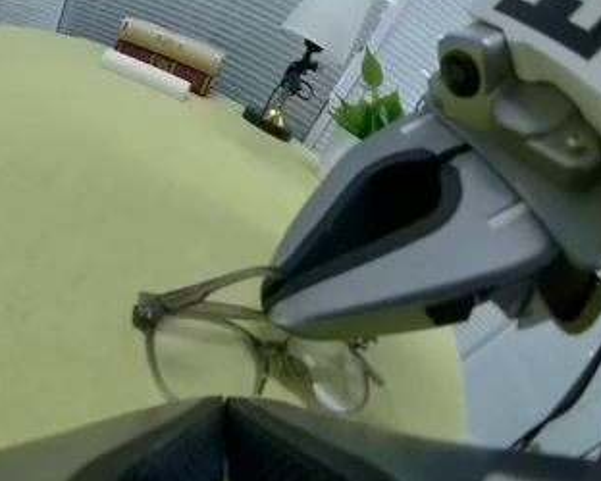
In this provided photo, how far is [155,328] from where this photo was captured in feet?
0.382

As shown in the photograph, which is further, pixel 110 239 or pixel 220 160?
pixel 220 160

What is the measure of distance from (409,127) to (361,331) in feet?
0.311

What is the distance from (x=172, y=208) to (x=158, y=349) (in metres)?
0.115

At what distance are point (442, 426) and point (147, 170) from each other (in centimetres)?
31.3

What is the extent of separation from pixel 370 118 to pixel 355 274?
43.6cm

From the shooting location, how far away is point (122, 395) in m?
0.086

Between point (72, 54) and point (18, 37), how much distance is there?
0.416ft

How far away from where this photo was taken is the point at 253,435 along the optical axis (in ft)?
0.283

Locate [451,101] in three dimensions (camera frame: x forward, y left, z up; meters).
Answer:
(0.110, -0.062, 0.054)

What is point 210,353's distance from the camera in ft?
0.416

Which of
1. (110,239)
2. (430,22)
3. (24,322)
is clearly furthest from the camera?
(430,22)

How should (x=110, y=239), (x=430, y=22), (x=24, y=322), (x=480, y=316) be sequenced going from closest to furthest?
(x=24, y=322)
(x=110, y=239)
(x=430, y=22)
(x=480, y=316)

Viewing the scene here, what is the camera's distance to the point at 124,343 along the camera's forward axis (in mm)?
101

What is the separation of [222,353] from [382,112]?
45.2 centimetres

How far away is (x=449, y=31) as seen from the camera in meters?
0.763

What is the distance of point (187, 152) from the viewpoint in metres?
0.289

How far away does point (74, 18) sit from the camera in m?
0.738

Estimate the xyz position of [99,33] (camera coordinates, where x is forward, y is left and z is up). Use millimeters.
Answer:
(774, 690, 801)

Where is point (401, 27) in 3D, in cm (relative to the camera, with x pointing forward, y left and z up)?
(77.2, -33.0, 61.8)

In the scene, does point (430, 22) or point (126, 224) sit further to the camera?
point (430, 22)

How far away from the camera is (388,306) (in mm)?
99

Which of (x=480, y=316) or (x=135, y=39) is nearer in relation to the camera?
(x=135, y=39)
